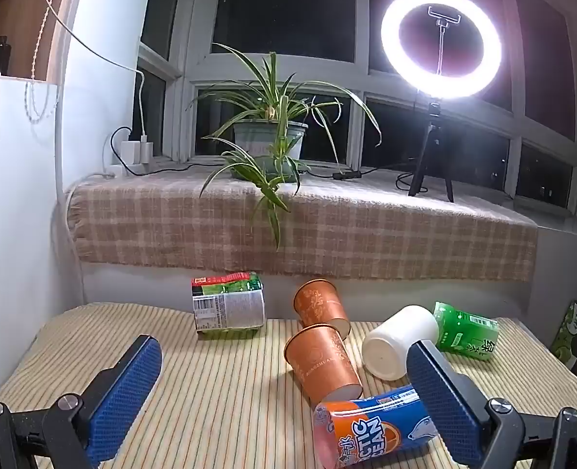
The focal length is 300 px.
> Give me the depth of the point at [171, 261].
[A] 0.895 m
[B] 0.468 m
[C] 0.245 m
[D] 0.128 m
B
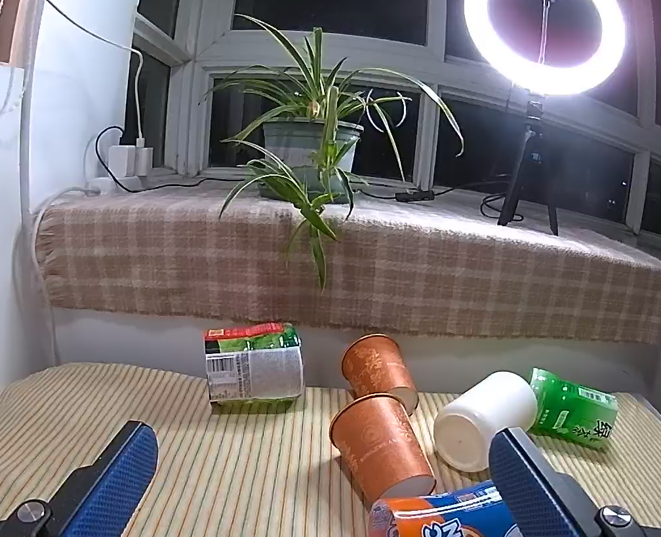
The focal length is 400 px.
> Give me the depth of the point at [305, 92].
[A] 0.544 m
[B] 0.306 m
A
